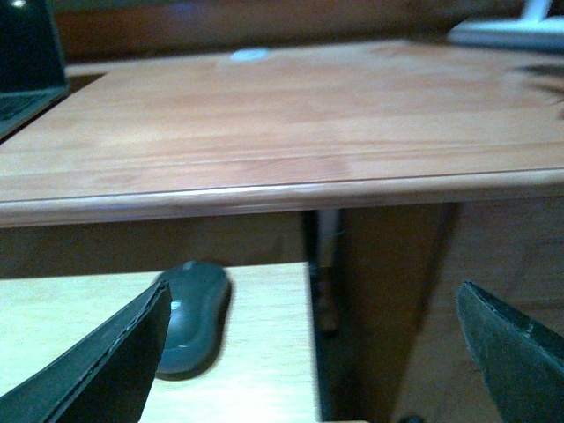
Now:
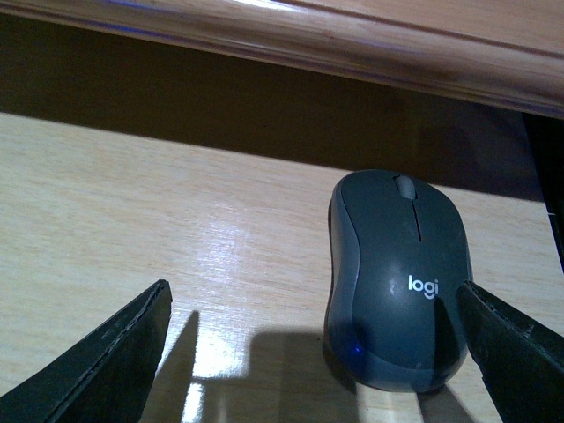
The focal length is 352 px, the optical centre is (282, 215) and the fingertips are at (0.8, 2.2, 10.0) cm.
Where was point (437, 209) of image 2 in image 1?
[202, 271]
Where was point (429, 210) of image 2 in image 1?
[196, 272]
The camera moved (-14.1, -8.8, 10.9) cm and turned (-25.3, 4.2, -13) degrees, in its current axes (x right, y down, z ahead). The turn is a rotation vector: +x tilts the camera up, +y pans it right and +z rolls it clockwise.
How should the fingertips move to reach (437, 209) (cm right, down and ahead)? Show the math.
In image 1: (202, 271)
Lens distortion: small
With the camera's turn undone = (202, 271) rotated by (25.3, -4.2, 13) degrees = (178, 89)
Disparity in x = 178 − 437 = -259 px
Pixels from centre = 178 − 282 = -104 px
Depth = (focal length × move right − pixels from centre × move ahead) ÷ disparity = (352 × (-14.1) − (-104) × 10.9) ÷ (-259) = (-4963.2 − (-1133.6)) ÷ (-259) = -3829.6 ÷ (-259) = 14.8 cm
Right of the camera = (x − centre x) × depth ÷ focal length = (437 − 282) × 14.8 ÷ 352 = 6.5 cm
Down from the camera = (y − centre y) × depth ÷ focal length = (209 − 215) × 14.8 ÷ 352 = -0.3 cm
Offset = (right, down, depth) − fingertips = (6.5, -0.3, 14.8) − (0.8, 2.2, 10.0) = (5.7, -2.5, 4.8) cm
Between the fingers? no
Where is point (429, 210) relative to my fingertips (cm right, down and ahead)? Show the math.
In image 1: (196, 272)
Lens distortion: small
With the camera's turn undone = (196, 272) rotated by (25.3, -4.2, 13) degrees = (171, 88)
Disparity in x = 171 − 429 = -258 px
Pixels from centre = 171 − 282 = -111 px
Depth = (focal length × move right − pixels from centre × move ahead) ÷ disparity = (352 × (-14.1) − (-111) × 10.9) ÷ (-258) = (-4963.2 − (-1209.9)) ÷ (-258) = -3753.3 ÷ (-258) = 14.5 cm
Right of the camera = (x − centre x) × depth ÷ focal length = (429 − 282) × 14.5 ÷ 352 = 6.1 cm
Down from the camera = (y − centre y) × depth ÷ focal length = (210 − 215) × 14.5 ÷ 352 = -0.2 cm
Offset = (right, down, depth) − fingertips = (6.1, -0.2, 14.5) − (0.8, 2.2, 10.0) = (5.3, -2.4, 4.5) cm
Between the fingers? no
